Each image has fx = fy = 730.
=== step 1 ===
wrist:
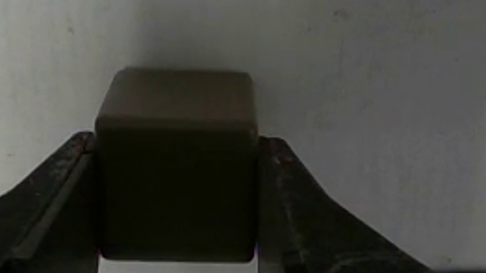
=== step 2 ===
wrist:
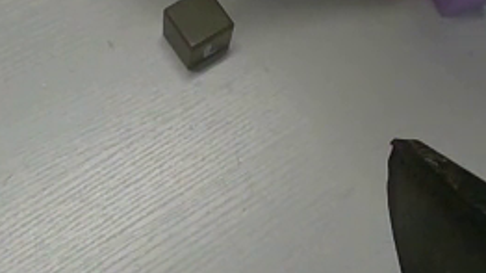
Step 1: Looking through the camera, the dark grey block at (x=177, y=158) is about 13.0 centimetres away.
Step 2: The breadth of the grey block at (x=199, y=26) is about 3.7 centimetres.
